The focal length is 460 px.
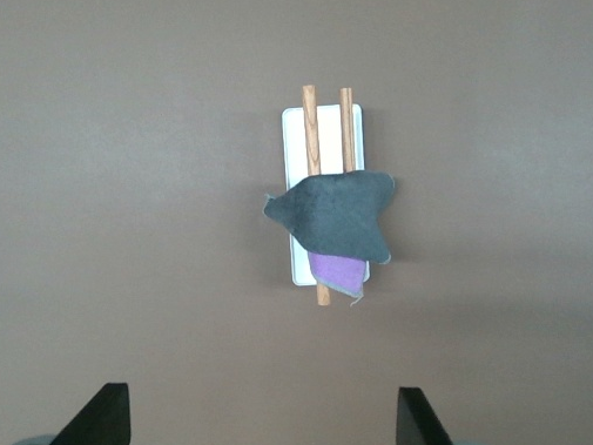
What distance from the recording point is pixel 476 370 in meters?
0.63

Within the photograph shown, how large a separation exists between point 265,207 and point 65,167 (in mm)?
289

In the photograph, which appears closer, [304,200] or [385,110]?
[304,200]

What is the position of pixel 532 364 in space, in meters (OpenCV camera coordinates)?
(0.332, 0.200, 0.631)

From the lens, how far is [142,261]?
2.102 ft

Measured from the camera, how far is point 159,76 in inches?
24.62

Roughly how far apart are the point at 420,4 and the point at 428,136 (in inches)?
6.82

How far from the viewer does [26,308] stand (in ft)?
2.13

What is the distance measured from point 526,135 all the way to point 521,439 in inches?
16.88

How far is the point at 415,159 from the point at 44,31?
0.54 meters

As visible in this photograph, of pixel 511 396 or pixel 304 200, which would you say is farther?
pixel 511 396

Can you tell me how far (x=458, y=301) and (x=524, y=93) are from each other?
29.2 centimetres

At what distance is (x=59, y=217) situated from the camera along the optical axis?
64.1cm

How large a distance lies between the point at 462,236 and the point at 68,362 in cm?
59.1

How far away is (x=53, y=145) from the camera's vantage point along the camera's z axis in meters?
0.64

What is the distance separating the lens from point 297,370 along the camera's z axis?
0.64 m

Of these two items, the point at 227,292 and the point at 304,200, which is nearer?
the point at 304,200

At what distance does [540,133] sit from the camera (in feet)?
2.01

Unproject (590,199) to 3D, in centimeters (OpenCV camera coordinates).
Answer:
(39.7, -3.1, 61.5)

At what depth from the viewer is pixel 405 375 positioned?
63.7 cm

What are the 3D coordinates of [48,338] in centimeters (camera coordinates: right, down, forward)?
(-36.2, 17.0, 65.2)
